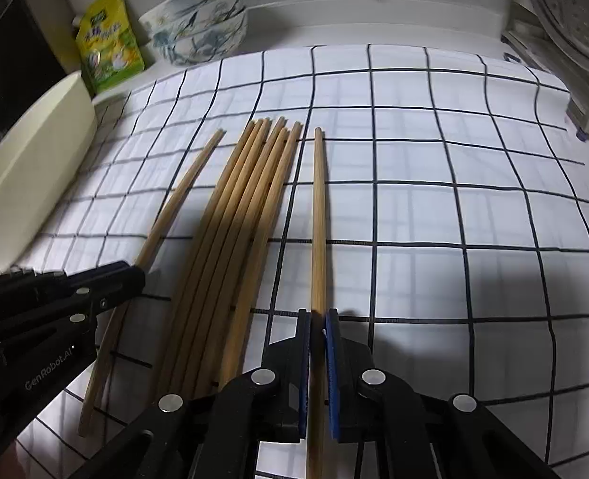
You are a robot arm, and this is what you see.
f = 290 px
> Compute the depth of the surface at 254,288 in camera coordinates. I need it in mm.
Somewhere near 141 mm.
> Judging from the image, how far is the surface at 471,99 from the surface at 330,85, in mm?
Best guess: 114 mm.
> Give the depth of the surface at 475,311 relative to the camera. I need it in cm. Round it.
The camera is 11 cm from the surface at 475,311.
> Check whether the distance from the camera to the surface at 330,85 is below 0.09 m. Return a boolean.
False
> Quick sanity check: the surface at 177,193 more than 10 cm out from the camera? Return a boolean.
True
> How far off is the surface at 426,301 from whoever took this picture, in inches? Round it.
5 in.
